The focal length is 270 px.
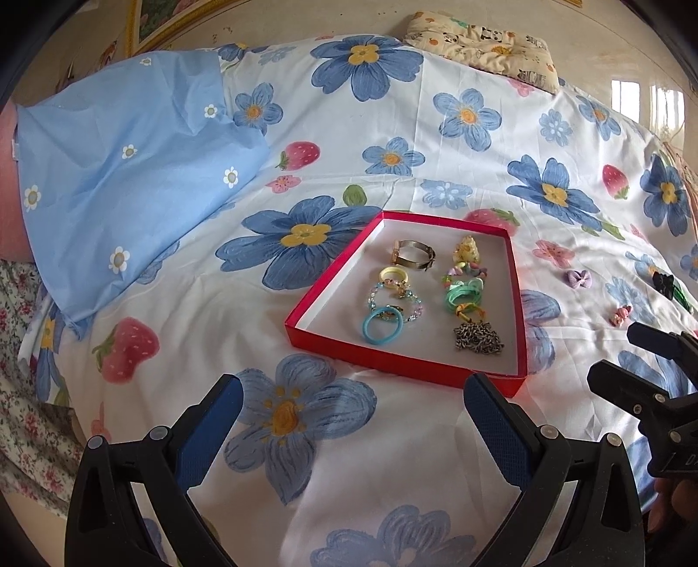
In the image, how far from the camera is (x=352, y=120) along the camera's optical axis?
1.850 ft

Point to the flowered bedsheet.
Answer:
(175,340)

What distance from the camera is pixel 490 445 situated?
0.264 feet

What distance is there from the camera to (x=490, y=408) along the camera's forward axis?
0.277 ft

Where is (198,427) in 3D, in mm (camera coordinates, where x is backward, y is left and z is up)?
(-66, 48, -40)

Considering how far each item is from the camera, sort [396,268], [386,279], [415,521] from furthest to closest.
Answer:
[396,268] > [386,279] > [415,521]

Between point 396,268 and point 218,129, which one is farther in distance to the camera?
point 218,129

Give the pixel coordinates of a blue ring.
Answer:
(382,327)

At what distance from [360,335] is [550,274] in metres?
0.286

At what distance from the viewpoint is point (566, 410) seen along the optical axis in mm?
147

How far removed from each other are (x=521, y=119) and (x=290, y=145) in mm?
626

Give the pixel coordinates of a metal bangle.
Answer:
(415, 255)

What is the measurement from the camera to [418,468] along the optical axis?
0.141m

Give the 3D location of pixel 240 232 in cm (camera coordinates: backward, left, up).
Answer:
(-44.0, 20.2, 11.9)

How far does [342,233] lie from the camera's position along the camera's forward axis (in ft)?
1.369

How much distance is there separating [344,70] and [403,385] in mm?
699

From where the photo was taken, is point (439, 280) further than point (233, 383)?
Yes

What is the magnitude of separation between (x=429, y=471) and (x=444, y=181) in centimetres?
57.7

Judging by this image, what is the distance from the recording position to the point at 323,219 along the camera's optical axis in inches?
18.17

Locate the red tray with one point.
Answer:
(406, 362)

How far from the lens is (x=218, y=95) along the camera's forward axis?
560 millimetres
